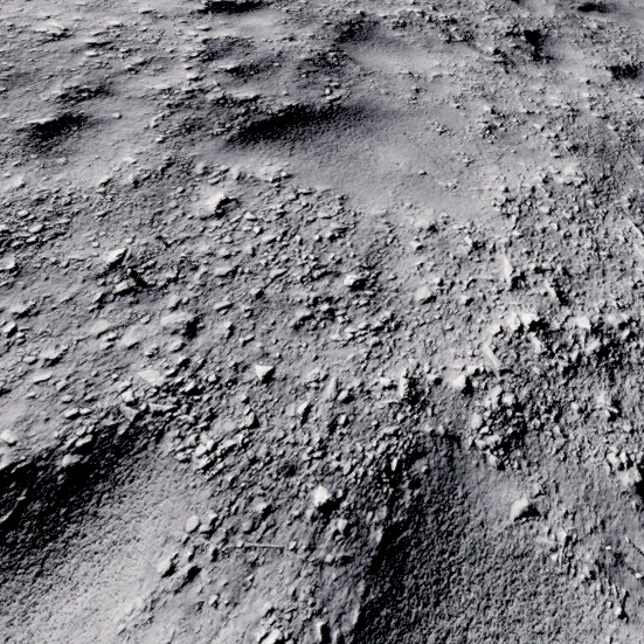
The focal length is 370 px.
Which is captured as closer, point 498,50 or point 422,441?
point 422,441

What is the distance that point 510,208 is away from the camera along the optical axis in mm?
2245

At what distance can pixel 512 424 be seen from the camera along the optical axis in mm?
1492

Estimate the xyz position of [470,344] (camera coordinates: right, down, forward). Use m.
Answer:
(0.68, 0.10, 1.68)

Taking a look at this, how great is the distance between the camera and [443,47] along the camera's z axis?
349 cm

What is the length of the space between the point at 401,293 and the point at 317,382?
0.62 metres

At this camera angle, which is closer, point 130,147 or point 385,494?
point 385,494

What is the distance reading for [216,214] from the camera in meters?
1.96

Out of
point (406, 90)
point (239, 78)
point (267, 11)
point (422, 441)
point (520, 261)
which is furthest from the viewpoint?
point (267, 11)

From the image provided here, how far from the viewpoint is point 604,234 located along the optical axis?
221 cm

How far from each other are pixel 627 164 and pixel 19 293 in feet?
12.8

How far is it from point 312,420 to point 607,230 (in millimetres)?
2201

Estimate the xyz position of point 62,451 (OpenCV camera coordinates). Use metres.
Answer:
(-0.85, 0.43, 1.31)

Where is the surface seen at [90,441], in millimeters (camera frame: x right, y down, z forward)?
(-778, 400, 1334)

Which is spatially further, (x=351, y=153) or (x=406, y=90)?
(x=406, y=90)

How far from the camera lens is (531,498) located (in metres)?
1.35

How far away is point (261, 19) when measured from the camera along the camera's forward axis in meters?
3.33

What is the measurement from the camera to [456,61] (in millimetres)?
3337

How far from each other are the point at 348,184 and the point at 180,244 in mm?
1029

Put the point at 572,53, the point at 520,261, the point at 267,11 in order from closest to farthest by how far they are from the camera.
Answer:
1. the point at 520,261
2. the point at 267,11
3. the point at 572,53

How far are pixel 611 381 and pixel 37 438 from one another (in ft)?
7.50

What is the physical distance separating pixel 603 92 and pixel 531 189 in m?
2.09

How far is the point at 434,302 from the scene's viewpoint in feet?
5.88
